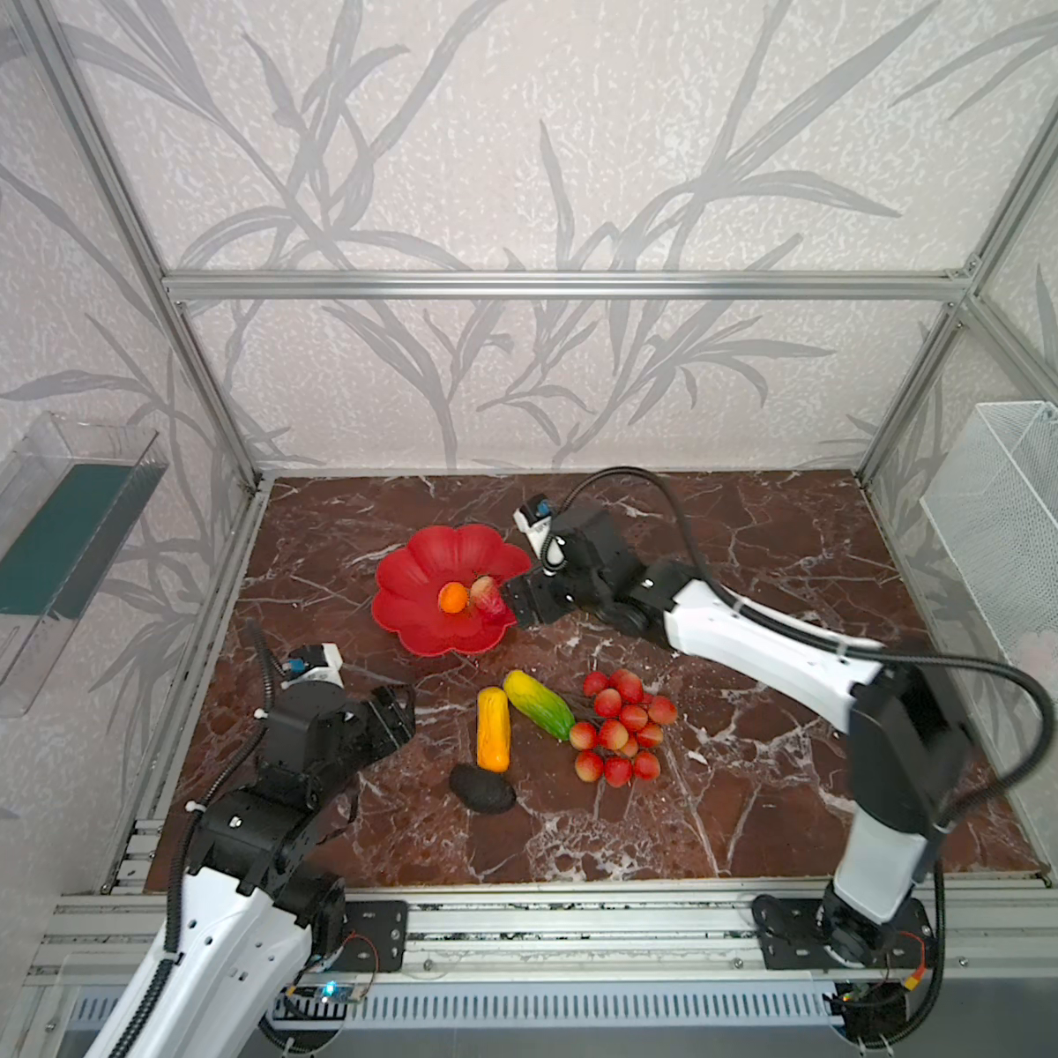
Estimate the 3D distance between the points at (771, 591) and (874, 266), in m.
0.52
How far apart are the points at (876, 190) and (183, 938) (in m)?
1.13
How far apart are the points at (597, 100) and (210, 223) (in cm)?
54.9
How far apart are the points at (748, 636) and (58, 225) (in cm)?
91.0
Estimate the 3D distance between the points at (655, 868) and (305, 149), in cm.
101.8
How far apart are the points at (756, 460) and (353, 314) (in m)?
0.80
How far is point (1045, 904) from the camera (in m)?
0.79
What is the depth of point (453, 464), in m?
1.27
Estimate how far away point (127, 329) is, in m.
0.92
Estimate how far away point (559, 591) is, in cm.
75.6
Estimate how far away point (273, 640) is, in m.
1.01
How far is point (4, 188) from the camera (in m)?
0.70
